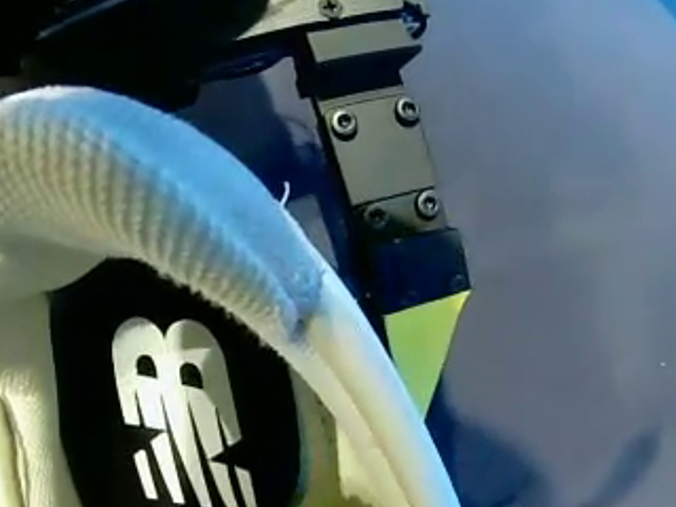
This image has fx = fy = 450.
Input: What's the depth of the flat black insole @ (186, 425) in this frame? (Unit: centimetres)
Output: Approximately 9.0 centimeters.
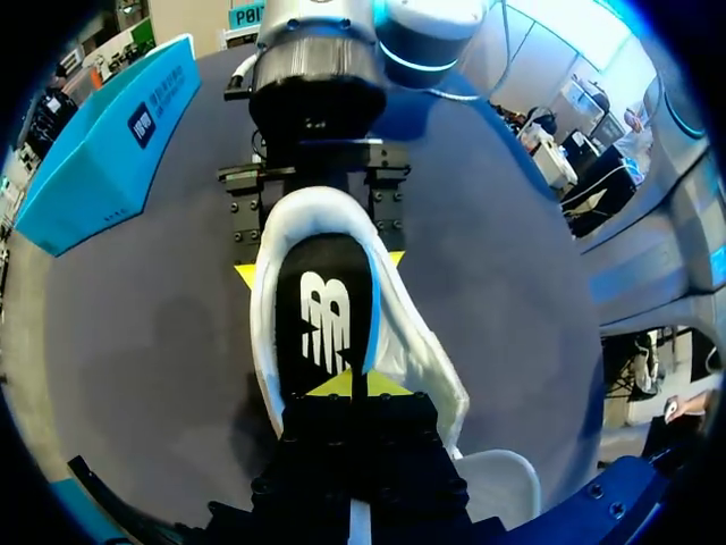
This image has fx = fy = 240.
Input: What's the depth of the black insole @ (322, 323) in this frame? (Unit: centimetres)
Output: Approximately 11.0 centimeters.
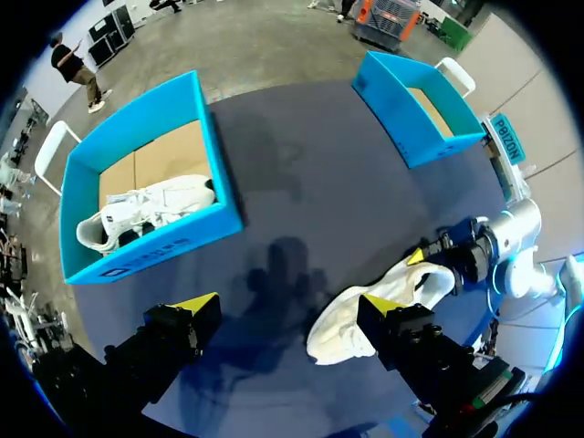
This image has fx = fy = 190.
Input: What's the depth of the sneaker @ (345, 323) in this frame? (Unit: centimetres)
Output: Approximately 26.3 centimeters.
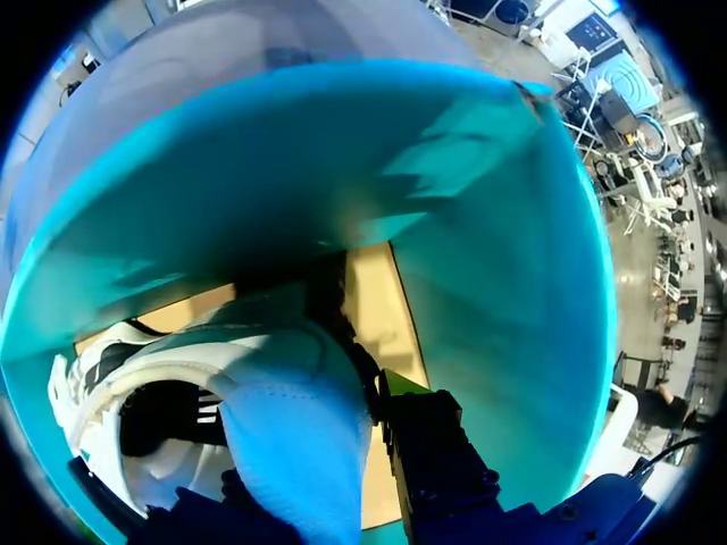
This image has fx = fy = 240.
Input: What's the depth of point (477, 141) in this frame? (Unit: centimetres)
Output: Approximately 4.6 centimeters.
